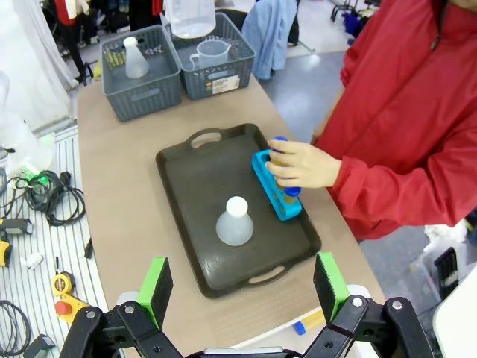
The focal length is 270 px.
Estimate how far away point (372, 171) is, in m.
0.487
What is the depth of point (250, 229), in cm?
56.6
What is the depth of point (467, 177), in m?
0.376
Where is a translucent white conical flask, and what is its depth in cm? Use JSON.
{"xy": [234, 227], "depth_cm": 53.6}
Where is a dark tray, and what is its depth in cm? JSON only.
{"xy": [211, 173], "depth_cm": 67.7}
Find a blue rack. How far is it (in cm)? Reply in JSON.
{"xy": [285, 210], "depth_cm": 58.0}
